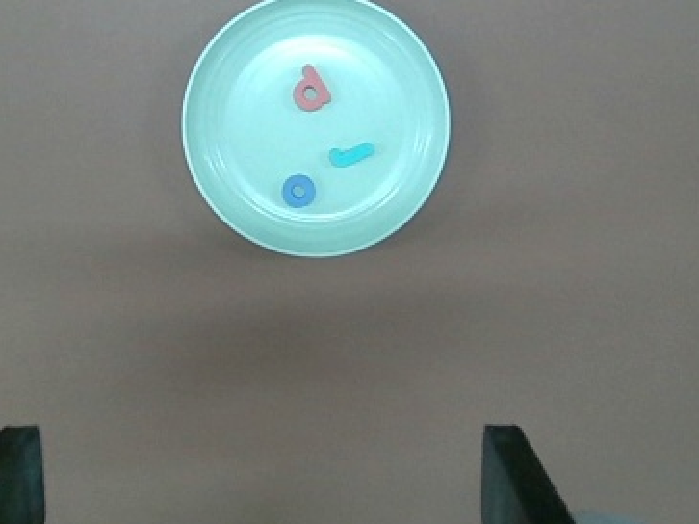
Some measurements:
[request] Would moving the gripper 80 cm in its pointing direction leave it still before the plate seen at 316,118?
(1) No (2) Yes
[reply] (1)
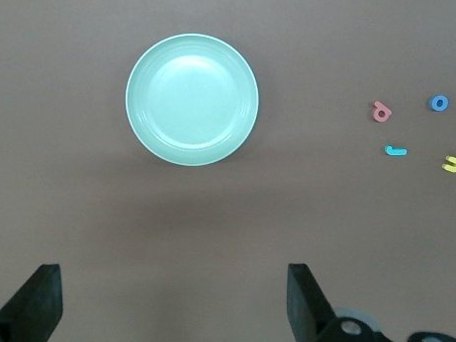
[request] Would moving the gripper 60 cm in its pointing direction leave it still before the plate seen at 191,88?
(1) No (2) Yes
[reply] (1)
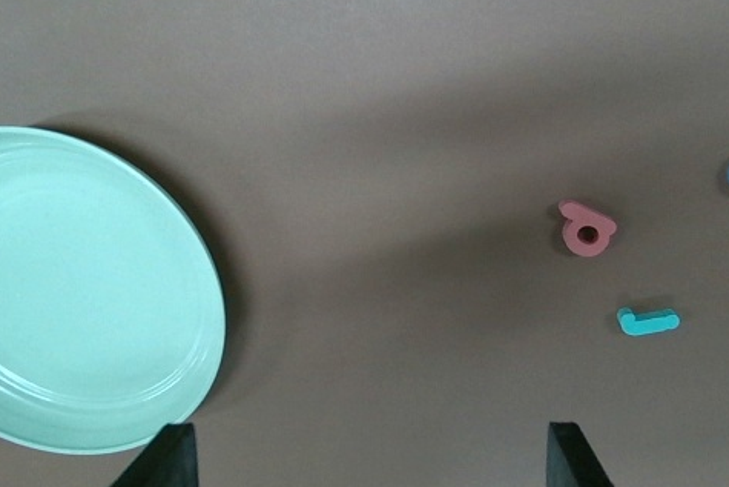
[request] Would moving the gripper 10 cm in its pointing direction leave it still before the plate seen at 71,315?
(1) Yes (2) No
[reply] (1)
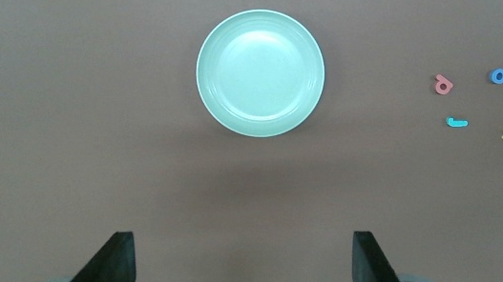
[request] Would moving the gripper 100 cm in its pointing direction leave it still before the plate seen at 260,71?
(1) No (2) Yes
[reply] (1)
